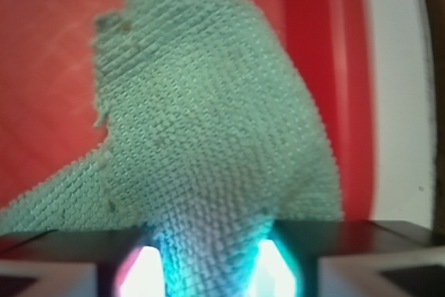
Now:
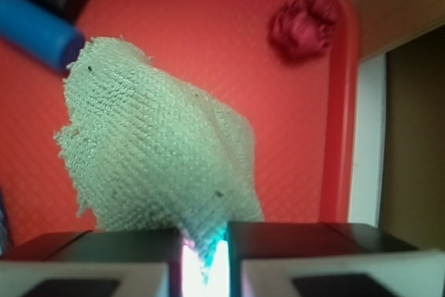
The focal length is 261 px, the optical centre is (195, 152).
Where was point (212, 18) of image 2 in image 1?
out of view
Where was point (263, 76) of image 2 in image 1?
out of view
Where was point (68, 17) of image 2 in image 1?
out of view
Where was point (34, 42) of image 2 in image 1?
out of view
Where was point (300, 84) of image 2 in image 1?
out of view
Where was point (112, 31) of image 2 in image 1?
out of view
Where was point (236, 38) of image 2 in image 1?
out of view
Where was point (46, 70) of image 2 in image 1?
out of view
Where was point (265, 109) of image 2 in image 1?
out of view
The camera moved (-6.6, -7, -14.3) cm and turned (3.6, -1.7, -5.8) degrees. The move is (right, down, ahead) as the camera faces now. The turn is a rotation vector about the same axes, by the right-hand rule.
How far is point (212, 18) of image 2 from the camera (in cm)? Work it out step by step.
In image 1: out of view, so can't triangulate
Depth ≈ 21.1 cm
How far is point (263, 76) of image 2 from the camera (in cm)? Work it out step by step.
In image 1: out of view, so can't triangulate
Depth ≈ 21.7 cm
